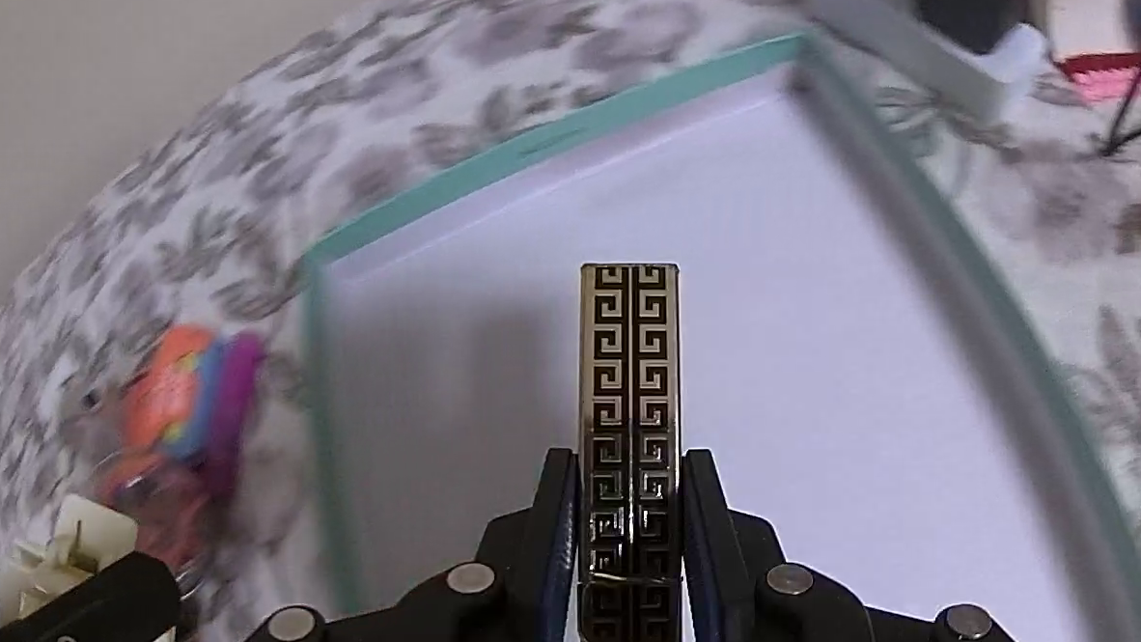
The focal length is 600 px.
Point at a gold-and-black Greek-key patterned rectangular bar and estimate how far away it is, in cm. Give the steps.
Position in the image: (629, 343)
Endpoints: (580, 459), (679, 459)
Size in pixels = 679 − 580 = 99 px
Actual size ≈ 1.9 cm
Depth = focal length × actual size ÷ size in pixels = 600 × 1.9 ÷ 99 = 11.5 cm
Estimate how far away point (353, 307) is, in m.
0.243
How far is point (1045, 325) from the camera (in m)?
0.173
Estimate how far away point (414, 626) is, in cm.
6.7
